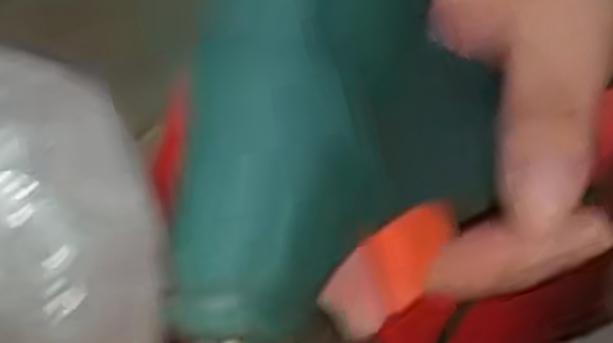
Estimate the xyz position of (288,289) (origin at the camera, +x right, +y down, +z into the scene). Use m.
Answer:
(-0.003, 0.021, 0.187)

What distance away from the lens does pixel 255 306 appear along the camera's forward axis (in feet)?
0.604

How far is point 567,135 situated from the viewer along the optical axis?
0.787 ft

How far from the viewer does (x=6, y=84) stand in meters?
0.576

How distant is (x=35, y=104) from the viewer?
58.5 centimetres

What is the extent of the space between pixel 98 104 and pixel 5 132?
5.3 cm

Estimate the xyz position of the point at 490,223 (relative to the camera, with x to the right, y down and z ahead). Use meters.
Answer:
(0.043, 0.012, 0.254)

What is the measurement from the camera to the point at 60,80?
1.871ft

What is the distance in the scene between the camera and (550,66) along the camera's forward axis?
24.2cm

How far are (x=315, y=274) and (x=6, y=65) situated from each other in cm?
42.1

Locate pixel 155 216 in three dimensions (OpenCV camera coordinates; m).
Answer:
(-0.080, 0.024, 0.563)

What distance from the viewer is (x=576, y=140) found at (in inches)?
9.45

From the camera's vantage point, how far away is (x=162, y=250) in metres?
0.557

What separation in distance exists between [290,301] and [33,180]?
1.288 ft

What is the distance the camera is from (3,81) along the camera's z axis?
57.4 cm
